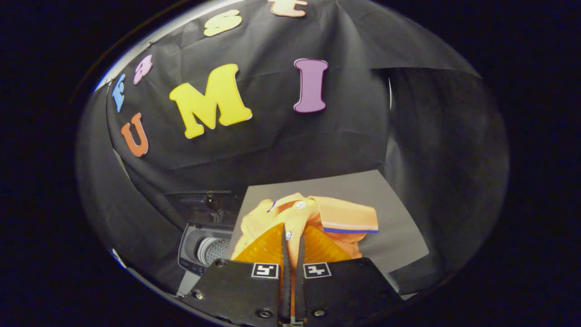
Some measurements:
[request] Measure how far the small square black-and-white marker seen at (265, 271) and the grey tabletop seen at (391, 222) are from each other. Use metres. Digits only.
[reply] 0.260
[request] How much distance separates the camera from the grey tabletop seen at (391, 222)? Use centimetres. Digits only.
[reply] 20.6
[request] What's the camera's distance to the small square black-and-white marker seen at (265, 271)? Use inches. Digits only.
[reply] 2.2
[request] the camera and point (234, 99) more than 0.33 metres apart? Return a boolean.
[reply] true
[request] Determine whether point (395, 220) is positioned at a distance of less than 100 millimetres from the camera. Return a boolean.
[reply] false
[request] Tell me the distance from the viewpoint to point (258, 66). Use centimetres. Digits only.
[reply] 44.3
